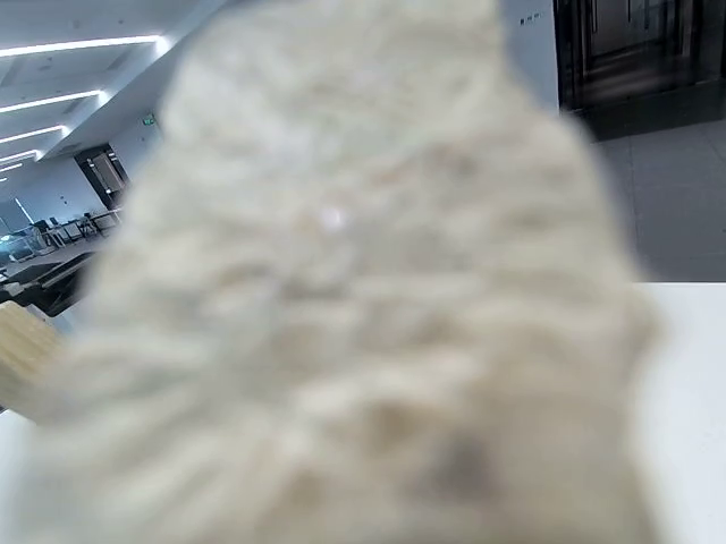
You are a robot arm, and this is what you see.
Estimate the camera's range to point <444, 365>. I need it in centimeters. No need to be exact. Tell me briefly.
Answer:
8 cm, roughly.
Between point <320, 419> and point <150, 458>, what's the distance in centimeters? No need to be exact. Answer in a sentence.
Answer:
That's roughly 4 cm.
What's the z-distance of point <320, 419> from the camera in centimeters? No need to be exact. Answer in a sentence.
Answer:
It's roughly 7 cm from the lens.
Can you tell how far point <182, 499> is from the camera in centimeters? No need to be exact. Tell me briefly.
Answer:
Approximately 7 cm.
Give the depth of point <170, 503> relative to the camera. I need it in centimeters. No need to be exact. Tell me briefly.
Answer:
7 cm, roughly.
Find the distance between point <208, 443> and the camera. I need it in centimeters. No need to be exact. Tell me briefly.
Answer:
Roughly 7 cm from the viewpoint.
Work out how far point <393, 414> is from point <170, 503>. I need it in centimeters. No need to be exact. Answer in a sentence.
Answer:
My estimate is 5 cm.
Is point <150, 458> less than 10 cm away from where the picture was taken?
Answer:
Yes.
